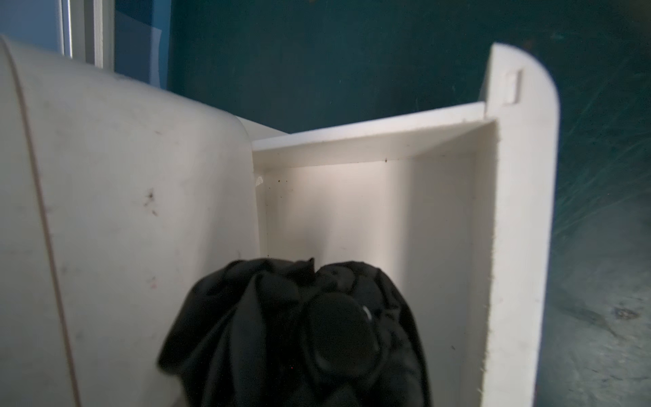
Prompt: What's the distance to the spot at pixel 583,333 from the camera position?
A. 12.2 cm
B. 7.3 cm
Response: A

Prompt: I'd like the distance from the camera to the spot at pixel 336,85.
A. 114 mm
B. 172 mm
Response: B

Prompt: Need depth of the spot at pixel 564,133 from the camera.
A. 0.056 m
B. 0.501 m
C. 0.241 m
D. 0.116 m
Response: D

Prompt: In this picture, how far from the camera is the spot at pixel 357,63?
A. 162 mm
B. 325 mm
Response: A

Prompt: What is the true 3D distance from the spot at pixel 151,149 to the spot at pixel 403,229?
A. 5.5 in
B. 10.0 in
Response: A

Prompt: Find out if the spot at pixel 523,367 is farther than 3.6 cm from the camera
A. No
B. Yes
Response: B

